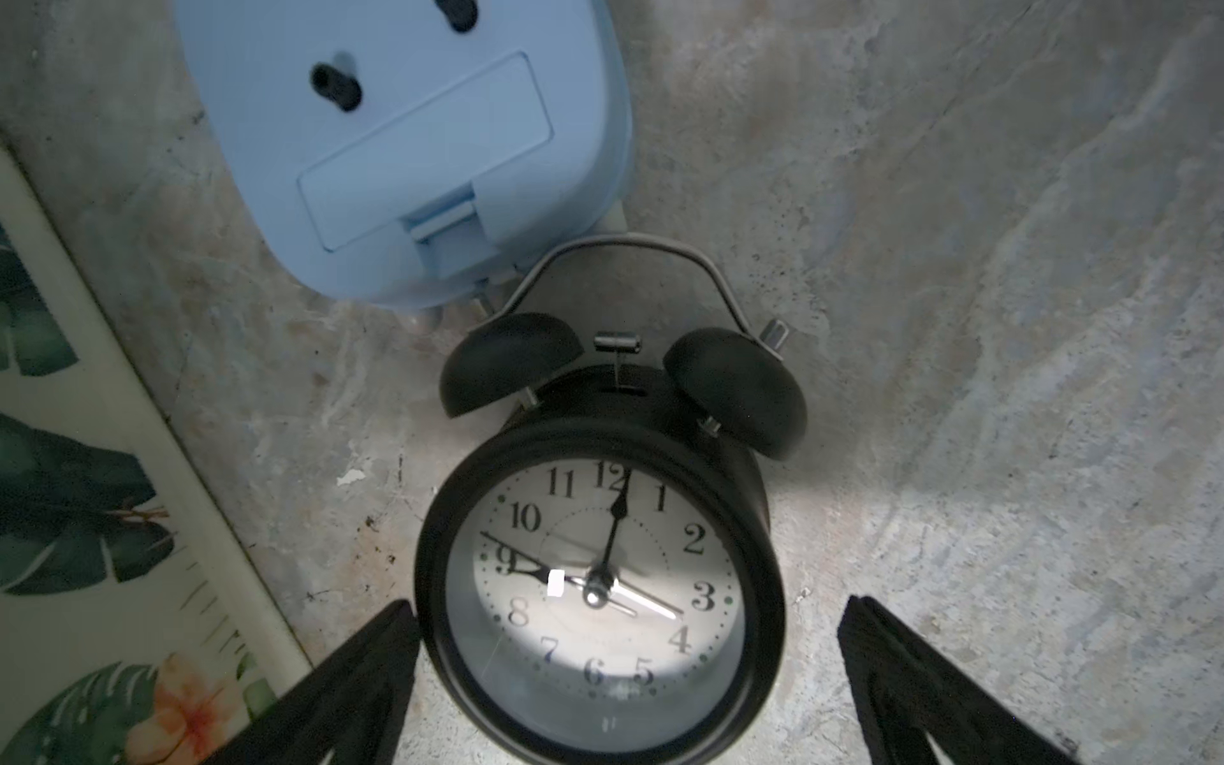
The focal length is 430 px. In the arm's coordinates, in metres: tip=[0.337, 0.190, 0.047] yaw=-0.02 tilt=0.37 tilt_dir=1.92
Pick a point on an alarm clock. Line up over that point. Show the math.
Alarm clock: pixel (601, 604)
Where the gripper would land: (628, 609)
Error right in the picture ≈ -0.006 m
Error up in the picture ≈ 0.002 m
Picture right, in the arm's axes = (cos(yaw), sin(yaw)) = (cos(-0.02), sin(-0.02)) = (1.000, -0.020)
Picture up, in the arm's axes = (-sin(yaw), cos(yaw)) = (0.020, 1.000)
Move = error right × picture right + error up × picture up = -0.006 × (1.000, -0.020) + 0.002 × (0.020, 1.000) = (-0.006, 0.002) m
New position = tip + move = (0.337, 0.190) + (-0.006, 0.002) = (0.331, 0.192) m
Length of the move = √((-0.006)² + 0.002²) = 0.006 m
Lined up before the move (within 0.02 m)? 0.006 < 0.02, so yes
